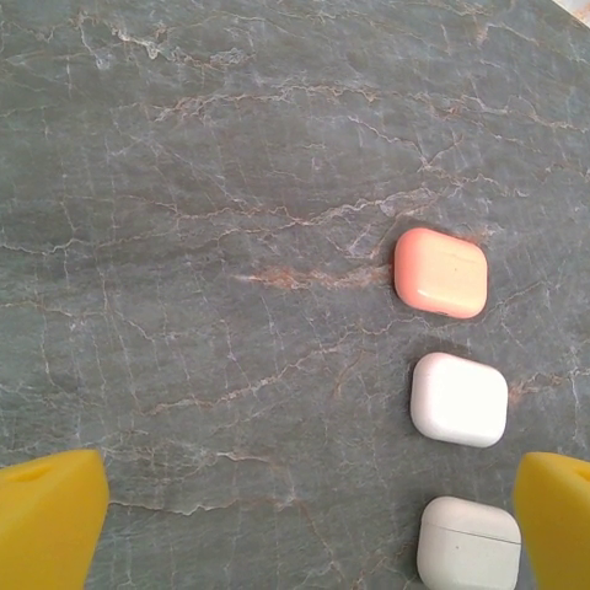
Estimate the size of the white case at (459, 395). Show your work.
Physical size ≈ 4.4 cm
Opposite edges: (452, 443), (466, 359)
Size in the image = √((466 - 452)² + (443 - 359)²) = 85 px
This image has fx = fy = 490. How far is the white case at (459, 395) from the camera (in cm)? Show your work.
Distance from the camera = focal length · physical size / size in the image = 490 · 4.4 / 85 = 25.4 cm
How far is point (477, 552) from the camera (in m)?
0.232
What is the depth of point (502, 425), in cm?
26.1
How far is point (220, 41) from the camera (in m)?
0.246
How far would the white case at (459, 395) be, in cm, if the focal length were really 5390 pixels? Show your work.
Distance from the camera = focal length · physical size / size in the image = 5390 · 4.4 / 85 = 279.0 cm
